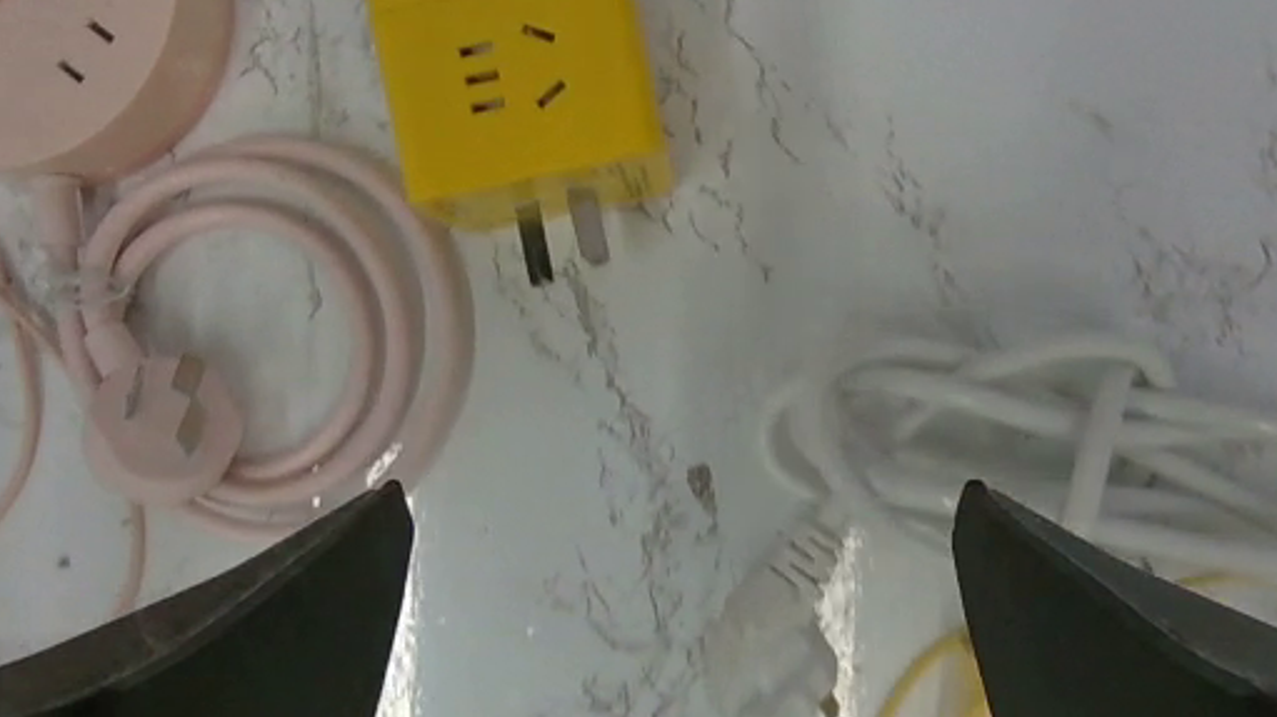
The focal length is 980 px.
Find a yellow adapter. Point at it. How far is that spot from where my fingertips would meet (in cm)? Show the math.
Where the fingertips would meet: at (677, 516), depth ≈ 14.9 cm
Yellow adapter: at (513, 63), depth ≈ 21.5 cm
Forward = object depth - fingertip depth = 21.5 - 14.9 = 6.6 cm
Right of the fingertips ≈ -3.7 cm
Down from the fingertips ≈ -9.0 cm
Total distance = √(forward² + right² + down²) = √(6.6² + (-3.7)² + (-9.0)²) = 11.8 cm
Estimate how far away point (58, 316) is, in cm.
26.0
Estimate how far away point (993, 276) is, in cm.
27.3
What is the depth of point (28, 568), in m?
0.278
